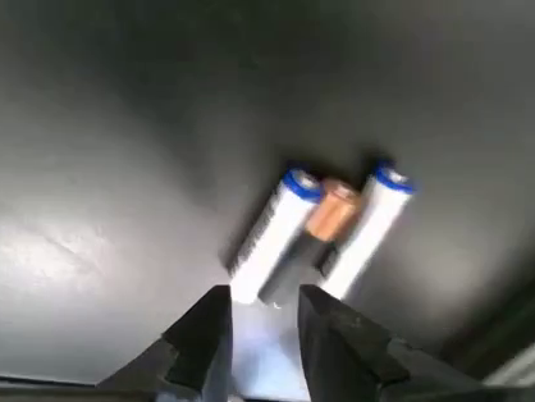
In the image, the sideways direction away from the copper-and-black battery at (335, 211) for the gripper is left.
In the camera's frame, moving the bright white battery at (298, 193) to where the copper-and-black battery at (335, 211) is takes 1 cm to the right, 0 cm down and 0 cm forward.
